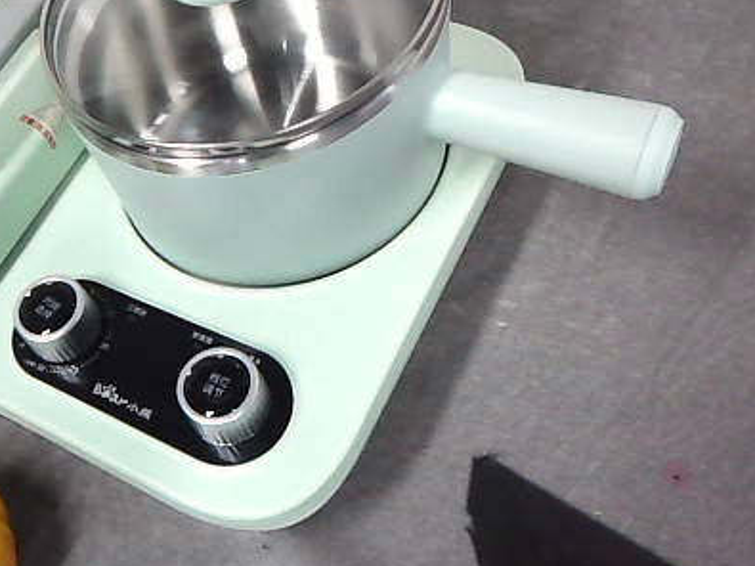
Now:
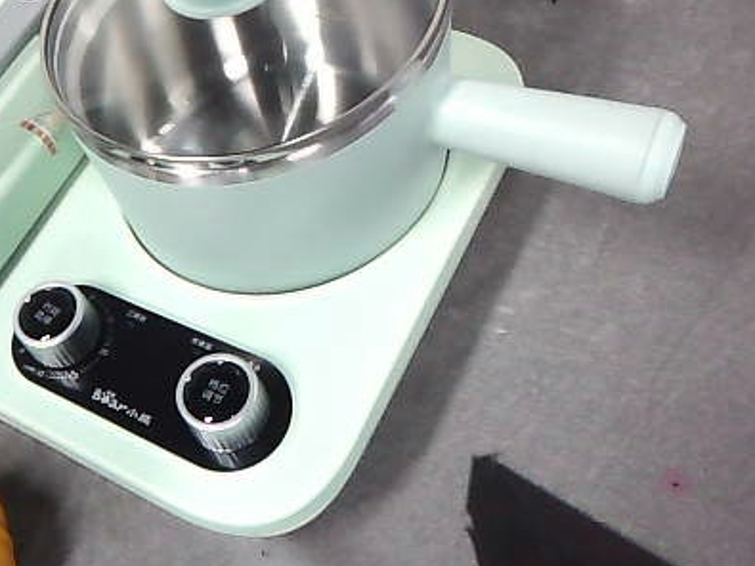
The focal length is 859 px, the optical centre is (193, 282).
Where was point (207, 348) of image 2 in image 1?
[207, 343]
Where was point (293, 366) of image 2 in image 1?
[294, 359]
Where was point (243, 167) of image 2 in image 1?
[242, 156]
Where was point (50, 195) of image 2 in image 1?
[50, 190]
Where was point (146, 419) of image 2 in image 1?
[147, 413]
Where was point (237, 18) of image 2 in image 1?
[235, 6]
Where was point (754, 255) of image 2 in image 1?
out of view
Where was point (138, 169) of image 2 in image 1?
[138, 160]
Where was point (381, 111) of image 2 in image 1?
[379, 101]
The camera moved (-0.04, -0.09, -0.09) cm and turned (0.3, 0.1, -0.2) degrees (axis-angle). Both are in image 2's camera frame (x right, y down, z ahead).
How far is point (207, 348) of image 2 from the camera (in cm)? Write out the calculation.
In image 1: (207, 343)
Lens distortion: small
Without the rotation = (207, 343) rotated by (-0.3, -0.1, 0.2) degrees = (205, 348)
Disparity in x = 205 − 207 = -2 px, too small to triangulate
Depth by eye ≈ 35.7 cm
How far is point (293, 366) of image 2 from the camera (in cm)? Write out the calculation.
In image 1: (294, 359)
Lens distortion: small
Without the rotation = (294, 359) rotated by (-0.3, -0.1, 0.2) degrees = (292, 364)
Disparity in y = 364 − 366 = -2 px, too small to triangulate
Depth by eye ≈ 34.7 cm
